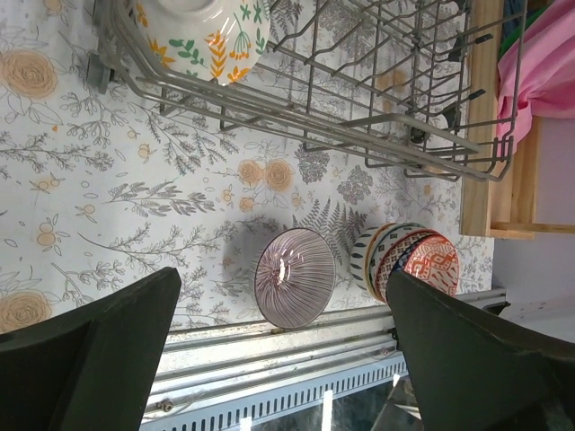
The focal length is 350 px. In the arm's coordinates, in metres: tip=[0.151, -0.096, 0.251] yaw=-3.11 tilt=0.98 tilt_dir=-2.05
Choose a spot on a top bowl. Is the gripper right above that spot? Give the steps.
Top bowl: pixel (204, 39)
Spot straight below the gripper: (141, 226)
Offset right in the image ≈ 0.024 m
Offset up in the image ≈ 0.149 m
Image right, in the arm's axes = (cos(yaw), sin(yaw)) = (cos(-3.11), sin(-3.11)) = (-1.000, -0.032)
Image up, in the arm's axes = (-sin(yaw), cos(yaw)) = (0.032, -1.000)
Move = offset right × image right + offset up × image up = 0.024 × (-1.000, -0.032) + 0.149 × (0.032, -1.000) = (-0.019, -0.150) m
New position = tip + move = (0.151, -0.096) + (-0.019, -0.150) = (0.132, -0.246) m
Distance to move = √((-0.019)² + (-0.150)²) = 0.151 m
Lined up (within 0.02 m)? 0.151 ≥ 0.02, so no
